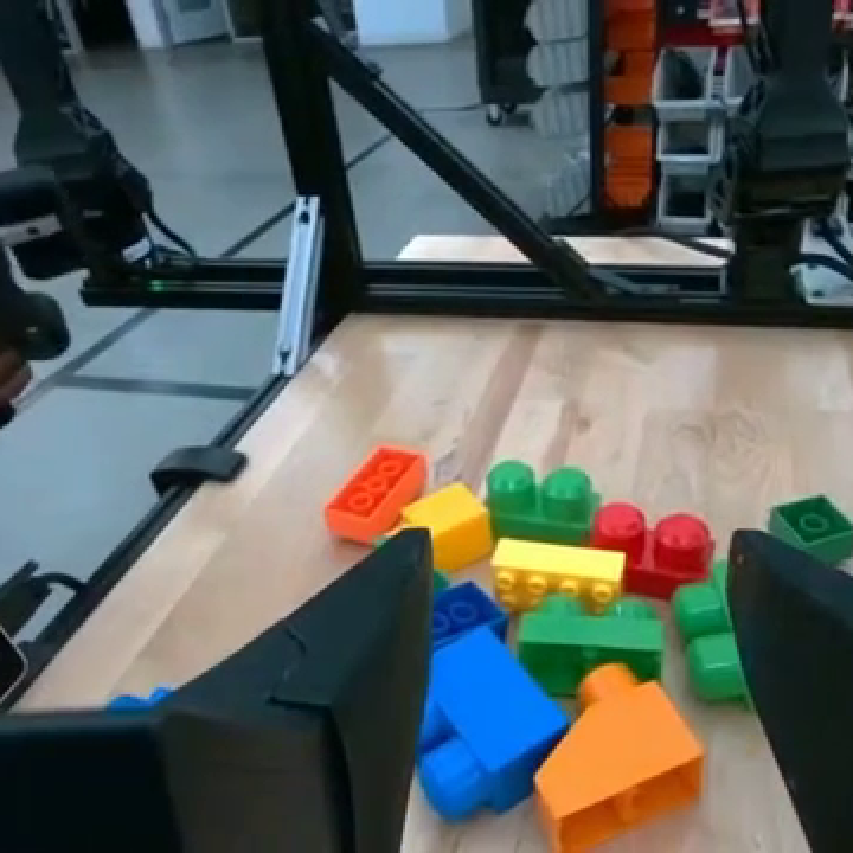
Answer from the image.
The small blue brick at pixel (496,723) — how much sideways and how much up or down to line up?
1.8 cm to the left, 15.9 cm down
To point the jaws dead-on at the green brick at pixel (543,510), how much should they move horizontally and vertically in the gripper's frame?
0.5 cm to the right, 13.3 cm down
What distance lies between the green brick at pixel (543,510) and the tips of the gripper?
31.2 cm
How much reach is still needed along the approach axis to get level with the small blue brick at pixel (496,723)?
14.6 cm
